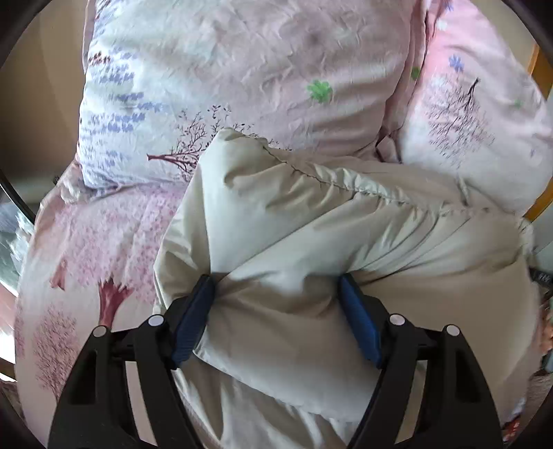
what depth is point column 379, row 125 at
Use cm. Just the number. 22.2
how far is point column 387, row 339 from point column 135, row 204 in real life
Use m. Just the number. 0.264
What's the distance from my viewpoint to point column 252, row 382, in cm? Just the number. 8.7
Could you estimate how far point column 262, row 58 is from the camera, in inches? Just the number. 5.4
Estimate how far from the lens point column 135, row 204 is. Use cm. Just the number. 21.2
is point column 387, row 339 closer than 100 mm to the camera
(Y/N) Y
